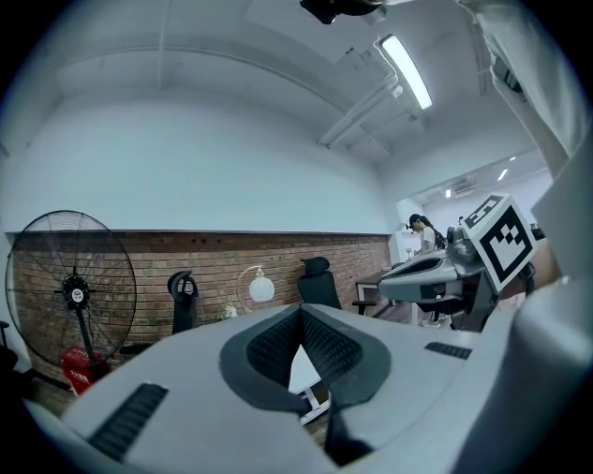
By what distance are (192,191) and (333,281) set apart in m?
1.48

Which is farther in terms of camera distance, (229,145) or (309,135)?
(309,135)

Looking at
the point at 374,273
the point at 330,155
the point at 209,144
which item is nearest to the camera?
the point at 209,144

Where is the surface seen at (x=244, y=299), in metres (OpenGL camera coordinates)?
(-0.412, -0.498, -1.039)

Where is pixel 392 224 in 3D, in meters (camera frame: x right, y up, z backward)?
(2.019, 0.266, -2.623)

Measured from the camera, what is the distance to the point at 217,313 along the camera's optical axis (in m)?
0.90

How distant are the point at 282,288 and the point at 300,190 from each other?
970mm

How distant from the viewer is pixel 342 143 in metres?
2.17

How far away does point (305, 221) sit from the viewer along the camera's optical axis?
53.49 inches

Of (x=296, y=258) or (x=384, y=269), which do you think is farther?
(x=384, y=269)

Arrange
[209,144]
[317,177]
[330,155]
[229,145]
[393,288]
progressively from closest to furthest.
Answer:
1. [393,288]
2. [209,144]
3. [229,145]
4. [317,177]
5. [330,155]

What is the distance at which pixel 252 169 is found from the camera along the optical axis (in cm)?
114.5

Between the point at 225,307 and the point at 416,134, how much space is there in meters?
4.10

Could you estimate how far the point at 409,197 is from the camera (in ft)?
7.78

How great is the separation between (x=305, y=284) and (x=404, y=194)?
9.227ft

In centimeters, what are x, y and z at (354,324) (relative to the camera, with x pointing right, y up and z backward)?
(3.4, -5.2, -7.2)

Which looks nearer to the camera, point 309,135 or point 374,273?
point 309,135

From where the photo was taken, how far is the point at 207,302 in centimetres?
88.6

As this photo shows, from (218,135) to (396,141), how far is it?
3.33 meters

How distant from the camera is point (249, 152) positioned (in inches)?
45.49

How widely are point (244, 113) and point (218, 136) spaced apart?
19.21 inches

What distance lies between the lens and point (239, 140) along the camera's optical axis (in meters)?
1.12

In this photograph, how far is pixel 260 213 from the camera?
112.0 cm
